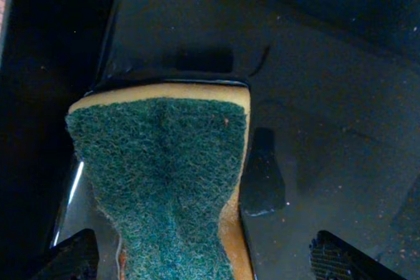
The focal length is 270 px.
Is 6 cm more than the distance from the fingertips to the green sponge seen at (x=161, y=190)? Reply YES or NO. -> YES
